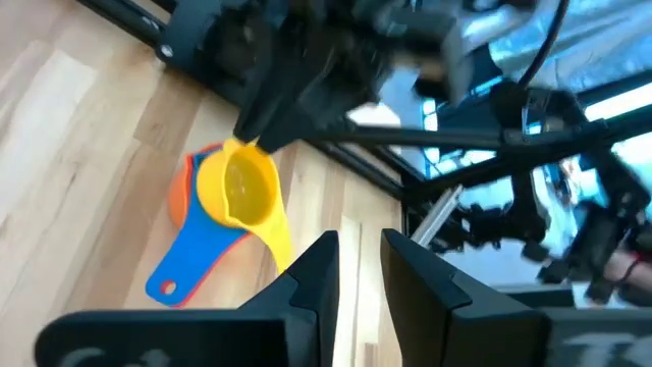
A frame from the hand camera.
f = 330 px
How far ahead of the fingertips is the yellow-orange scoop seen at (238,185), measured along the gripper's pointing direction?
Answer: 18.7 centimetres ahead.
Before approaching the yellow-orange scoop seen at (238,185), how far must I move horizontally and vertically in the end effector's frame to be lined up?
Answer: Go 9.3 centimetres to the left and 4.6 centimetres down.
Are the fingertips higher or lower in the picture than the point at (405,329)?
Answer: The fingertips are higher in the picture.
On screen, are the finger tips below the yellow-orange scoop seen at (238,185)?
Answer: Yes.
